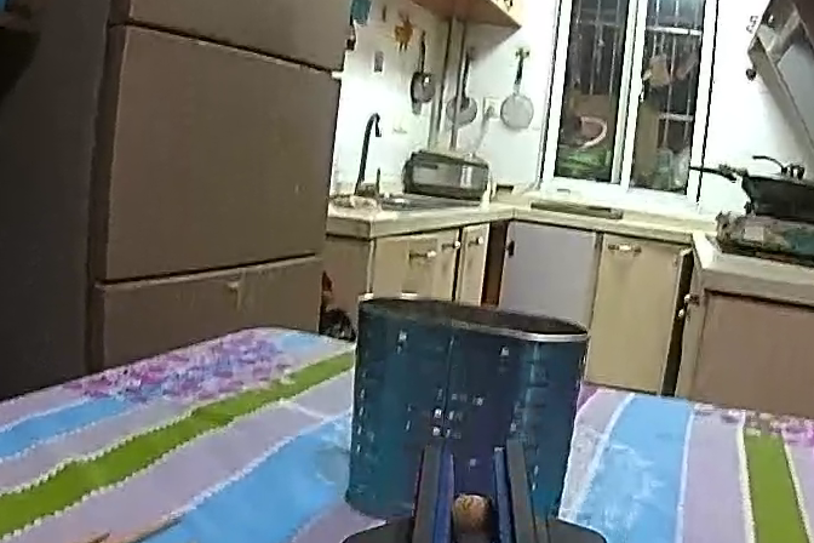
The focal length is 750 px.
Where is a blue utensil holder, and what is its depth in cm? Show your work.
Pixel: (466, 376)
Edge pixels: (354, 406), (573, 418)
Apparent span = √((573 - 354)² + (418 - 406)²) = 219 px
Physical span ≈ 14.2 cm
Depth = focal length × physical span / apparent span = 750 × 14.2 / 219 = 48.6 cm
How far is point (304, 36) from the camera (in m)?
1.237
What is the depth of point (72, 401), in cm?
58.8
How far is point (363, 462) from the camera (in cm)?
48.4
